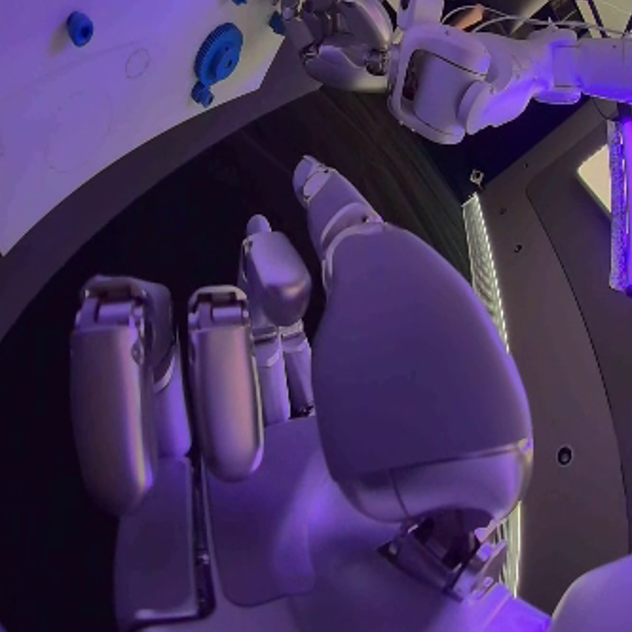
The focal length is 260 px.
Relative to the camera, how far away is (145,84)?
0.152 meters

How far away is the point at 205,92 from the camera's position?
219 mm

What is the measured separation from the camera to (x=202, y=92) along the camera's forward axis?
21.7 centimetres

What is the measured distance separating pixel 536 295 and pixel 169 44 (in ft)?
6.660

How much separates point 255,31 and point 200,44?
0.091 metres

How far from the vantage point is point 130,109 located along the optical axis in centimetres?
15.7

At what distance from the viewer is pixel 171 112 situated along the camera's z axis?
21.6cm

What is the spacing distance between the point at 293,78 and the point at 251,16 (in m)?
0.321

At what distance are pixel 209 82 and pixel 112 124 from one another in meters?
0.109

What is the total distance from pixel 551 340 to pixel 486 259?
0.929 metres

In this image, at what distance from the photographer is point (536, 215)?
159.3cm

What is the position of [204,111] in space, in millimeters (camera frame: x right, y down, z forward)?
(-149, -205, 266)

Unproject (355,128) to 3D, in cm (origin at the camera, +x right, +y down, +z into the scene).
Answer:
(23.4, -89.2, 133.6)

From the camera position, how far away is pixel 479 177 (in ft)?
8.160

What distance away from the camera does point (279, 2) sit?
205 millimetres

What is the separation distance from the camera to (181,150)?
0.309 meters

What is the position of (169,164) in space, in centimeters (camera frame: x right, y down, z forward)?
(-21.2, -16.5, 30.4)
